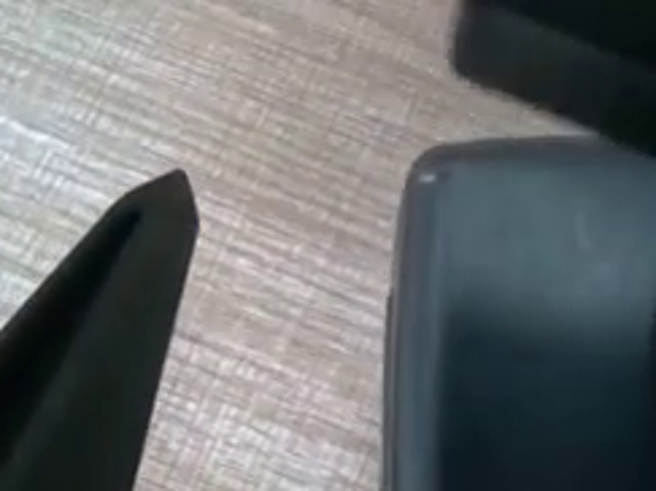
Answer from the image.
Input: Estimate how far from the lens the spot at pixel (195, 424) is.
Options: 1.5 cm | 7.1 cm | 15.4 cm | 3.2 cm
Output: 15.4 cm
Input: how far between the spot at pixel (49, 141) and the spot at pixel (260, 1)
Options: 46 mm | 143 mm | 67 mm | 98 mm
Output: 46 mm
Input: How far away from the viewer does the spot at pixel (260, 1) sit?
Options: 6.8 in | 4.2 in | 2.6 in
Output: 6.8 in
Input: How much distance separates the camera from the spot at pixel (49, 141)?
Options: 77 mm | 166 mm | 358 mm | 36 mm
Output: 166 mm
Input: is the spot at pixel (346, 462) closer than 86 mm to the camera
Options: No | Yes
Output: No
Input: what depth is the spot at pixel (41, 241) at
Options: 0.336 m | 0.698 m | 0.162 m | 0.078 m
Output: 0.162 m
